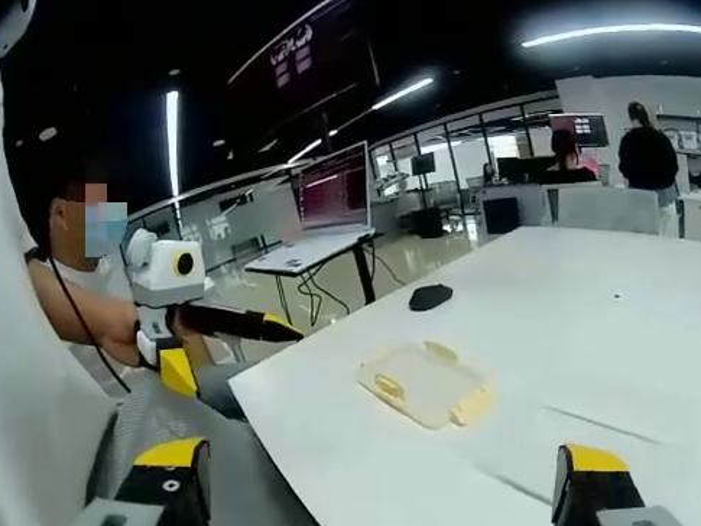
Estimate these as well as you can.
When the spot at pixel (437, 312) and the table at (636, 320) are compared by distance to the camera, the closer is the table at (636, 320).
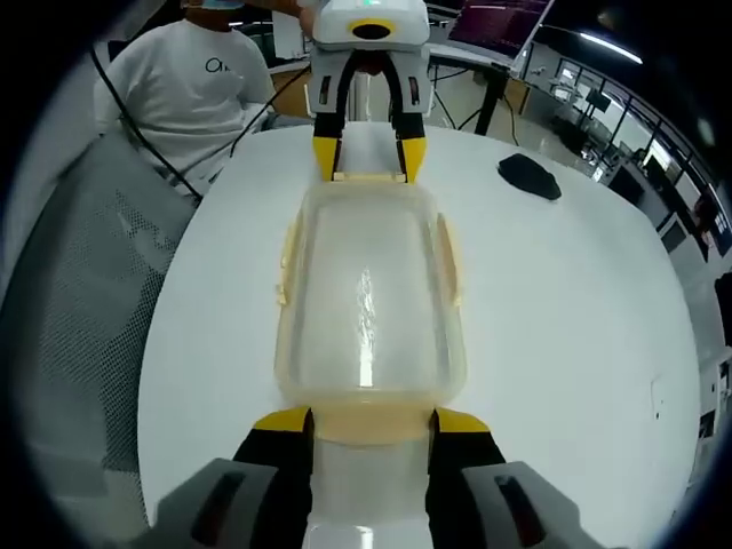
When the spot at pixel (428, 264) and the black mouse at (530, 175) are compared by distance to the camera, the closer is the spot at pixel (428, 264).
